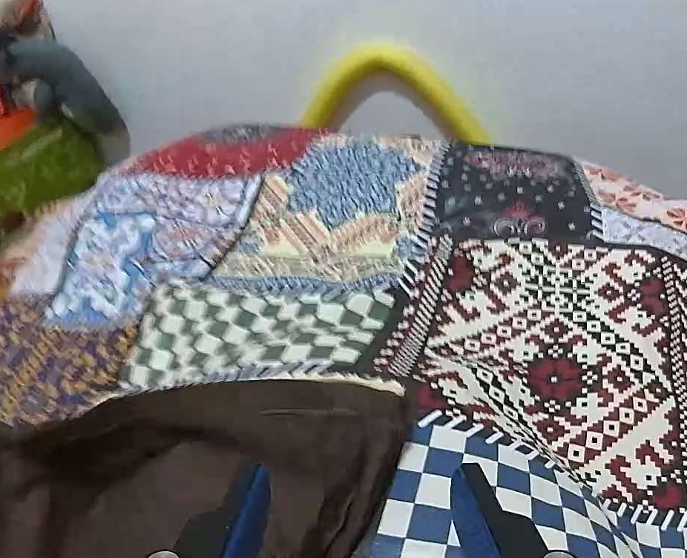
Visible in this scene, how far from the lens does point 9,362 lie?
378mm

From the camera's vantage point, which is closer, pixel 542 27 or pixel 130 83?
pixel 542 27

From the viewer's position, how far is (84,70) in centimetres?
117.4

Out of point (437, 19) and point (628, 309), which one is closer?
point (628, 309)

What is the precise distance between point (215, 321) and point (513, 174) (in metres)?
0.29

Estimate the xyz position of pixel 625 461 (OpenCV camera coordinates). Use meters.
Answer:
(0.154, 0.092, 0.201)

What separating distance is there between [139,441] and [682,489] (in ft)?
0.94

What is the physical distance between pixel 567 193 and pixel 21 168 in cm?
141.3

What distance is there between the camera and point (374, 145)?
0.47 meters

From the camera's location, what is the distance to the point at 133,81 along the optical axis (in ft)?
4.14

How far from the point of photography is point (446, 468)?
165 millimetres

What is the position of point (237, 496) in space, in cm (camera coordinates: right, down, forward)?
(-2.4, 4.7, 9.1)

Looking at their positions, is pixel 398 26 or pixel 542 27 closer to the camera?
pixel 542 27

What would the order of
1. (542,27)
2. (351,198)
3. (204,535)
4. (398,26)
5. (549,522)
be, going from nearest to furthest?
(204,535), (549,522), (351,198), (542,27), (398,26)

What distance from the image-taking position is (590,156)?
3.505 feet

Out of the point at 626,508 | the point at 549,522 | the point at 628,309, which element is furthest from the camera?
the point at 628,309

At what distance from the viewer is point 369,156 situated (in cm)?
45.1

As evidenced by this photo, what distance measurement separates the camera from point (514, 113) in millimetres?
1072

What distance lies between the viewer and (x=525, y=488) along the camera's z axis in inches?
6.16

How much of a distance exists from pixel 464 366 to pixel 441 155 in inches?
9.96

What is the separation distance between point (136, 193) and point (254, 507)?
1.563ft

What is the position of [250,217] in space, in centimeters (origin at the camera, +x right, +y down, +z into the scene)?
(-9.1, -6.2, 44.4)

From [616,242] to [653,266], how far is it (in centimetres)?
3.6
